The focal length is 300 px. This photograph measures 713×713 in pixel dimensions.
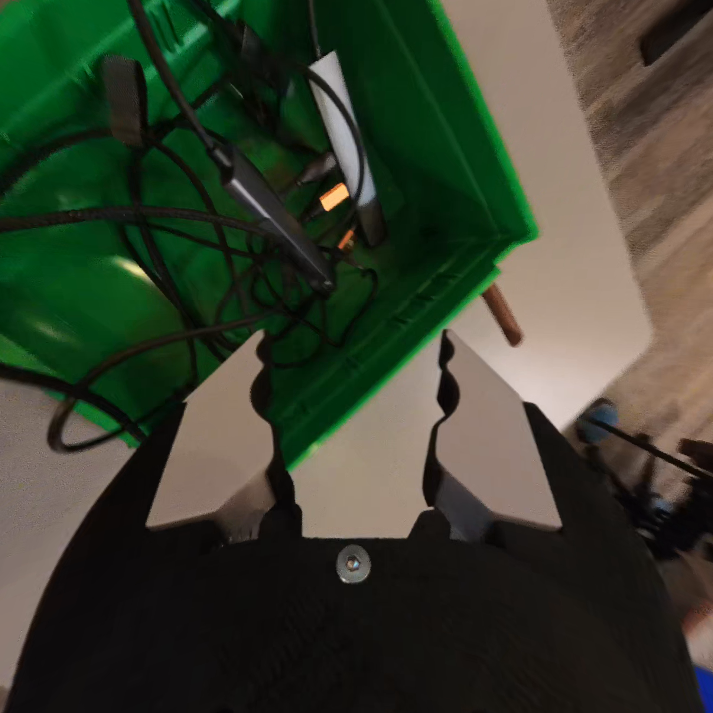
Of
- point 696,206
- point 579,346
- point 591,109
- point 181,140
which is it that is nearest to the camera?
point 181,140

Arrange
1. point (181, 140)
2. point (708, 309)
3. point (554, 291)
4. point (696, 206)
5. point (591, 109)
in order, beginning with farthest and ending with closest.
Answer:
point (708, 309) → point (696, 206) → point (591, 109) → point (554, 291) → point (181, 140)

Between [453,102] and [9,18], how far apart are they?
18.8 cm

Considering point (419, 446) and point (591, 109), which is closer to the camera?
point (419, 446)

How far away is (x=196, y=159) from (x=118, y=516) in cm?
23.6

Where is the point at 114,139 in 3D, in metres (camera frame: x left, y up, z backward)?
(0.138, 0.124, -0.171)

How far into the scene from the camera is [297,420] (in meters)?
0.212

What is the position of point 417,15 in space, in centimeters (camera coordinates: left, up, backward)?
(-3.0, 16.8, -14.8)

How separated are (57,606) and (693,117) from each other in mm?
2054

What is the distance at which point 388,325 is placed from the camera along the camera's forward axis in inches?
8.91

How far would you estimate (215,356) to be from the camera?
24.6 cm

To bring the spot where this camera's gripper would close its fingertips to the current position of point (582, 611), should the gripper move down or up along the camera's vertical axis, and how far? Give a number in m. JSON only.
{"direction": "down", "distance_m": 0.054}

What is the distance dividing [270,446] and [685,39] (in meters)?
1.979

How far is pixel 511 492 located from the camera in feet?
0.213

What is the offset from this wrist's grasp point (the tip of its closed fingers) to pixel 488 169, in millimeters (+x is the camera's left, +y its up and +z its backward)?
(-80, 99, -27)

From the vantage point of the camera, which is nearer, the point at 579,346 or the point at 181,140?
the point at 181,140

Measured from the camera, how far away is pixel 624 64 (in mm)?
1050

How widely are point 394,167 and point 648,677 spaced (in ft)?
0.912

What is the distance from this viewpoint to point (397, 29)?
0.158 metres

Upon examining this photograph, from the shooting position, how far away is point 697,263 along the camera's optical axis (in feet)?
4.655

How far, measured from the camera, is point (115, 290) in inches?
8.56

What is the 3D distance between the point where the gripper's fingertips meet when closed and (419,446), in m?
0.232

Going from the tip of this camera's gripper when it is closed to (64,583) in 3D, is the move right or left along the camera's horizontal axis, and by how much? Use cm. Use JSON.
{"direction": "left", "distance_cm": 5.0}

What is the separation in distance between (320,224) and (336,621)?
0.251 meters

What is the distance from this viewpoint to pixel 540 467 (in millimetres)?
70

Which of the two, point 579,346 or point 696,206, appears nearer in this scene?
point 579,346

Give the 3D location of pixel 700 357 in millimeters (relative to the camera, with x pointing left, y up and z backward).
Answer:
(-1864, -3, -1621)
